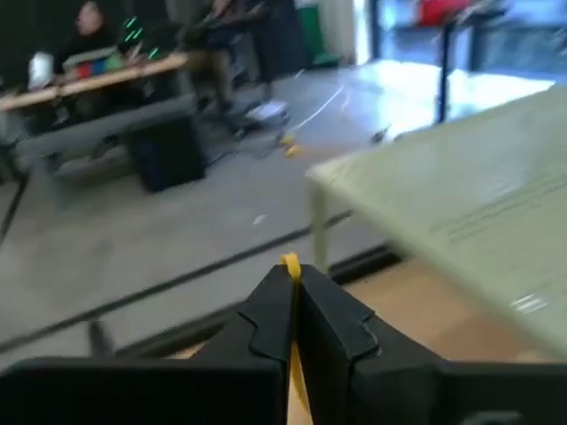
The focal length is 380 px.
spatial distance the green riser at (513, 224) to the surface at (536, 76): 3.46 m
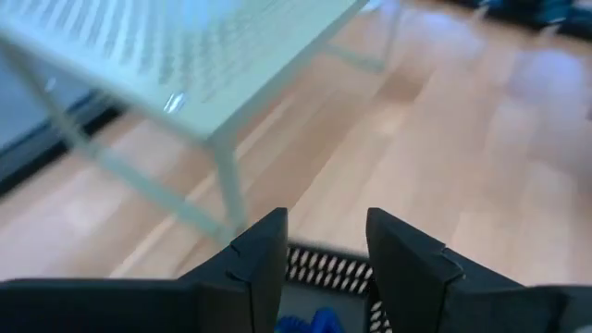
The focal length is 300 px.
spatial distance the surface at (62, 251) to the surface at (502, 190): 0.42 m
